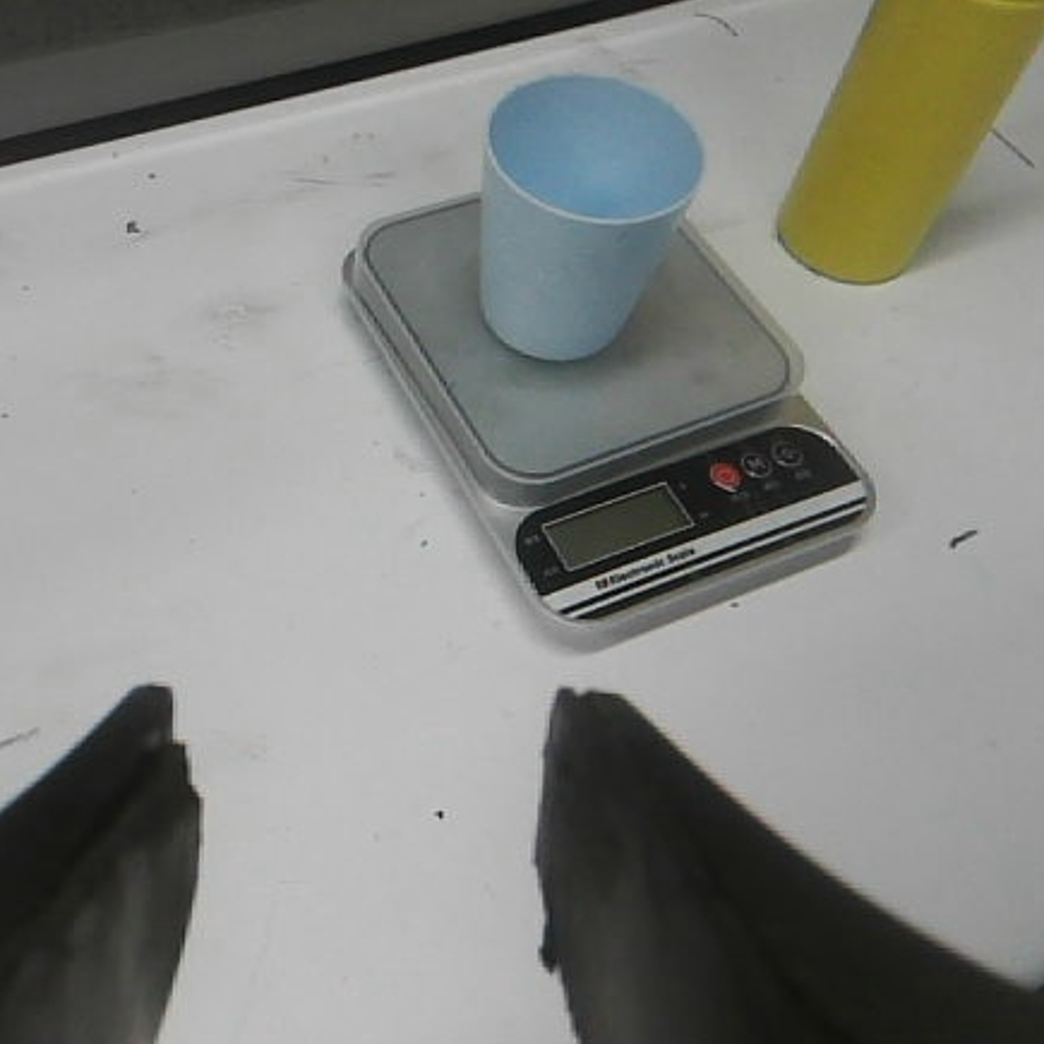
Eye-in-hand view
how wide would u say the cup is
around 0.066m

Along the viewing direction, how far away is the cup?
around 0.435m

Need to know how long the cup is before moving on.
around 0.100m

